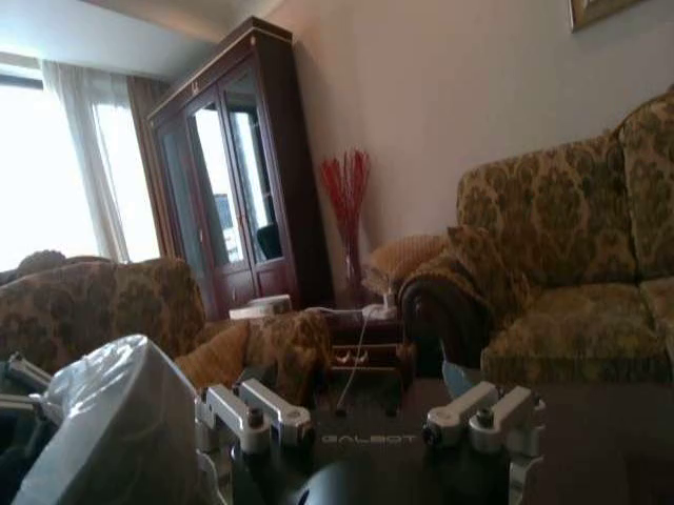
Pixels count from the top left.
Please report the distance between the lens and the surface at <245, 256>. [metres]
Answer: Roughly 2.79 m
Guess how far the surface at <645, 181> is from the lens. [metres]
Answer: Roughly 1.47 m
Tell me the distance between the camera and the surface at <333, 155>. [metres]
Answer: Roughly 2.70 m
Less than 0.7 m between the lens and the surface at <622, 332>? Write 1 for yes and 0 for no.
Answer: 0
